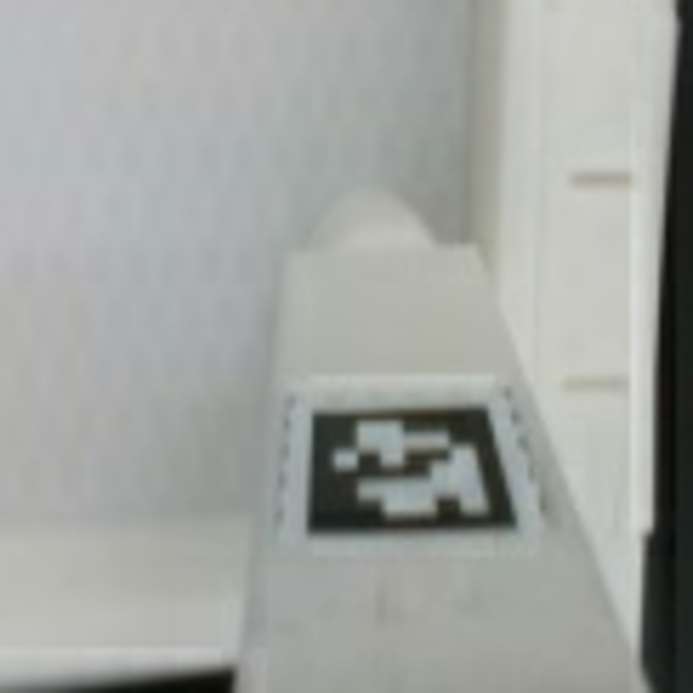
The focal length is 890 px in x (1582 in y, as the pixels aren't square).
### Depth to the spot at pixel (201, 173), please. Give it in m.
0.172

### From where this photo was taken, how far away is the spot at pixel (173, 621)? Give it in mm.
155

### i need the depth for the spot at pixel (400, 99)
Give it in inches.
6.8

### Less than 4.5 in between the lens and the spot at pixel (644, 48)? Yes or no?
no

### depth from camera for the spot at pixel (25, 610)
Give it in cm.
15.3

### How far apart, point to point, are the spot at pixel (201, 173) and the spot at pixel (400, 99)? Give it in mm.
39

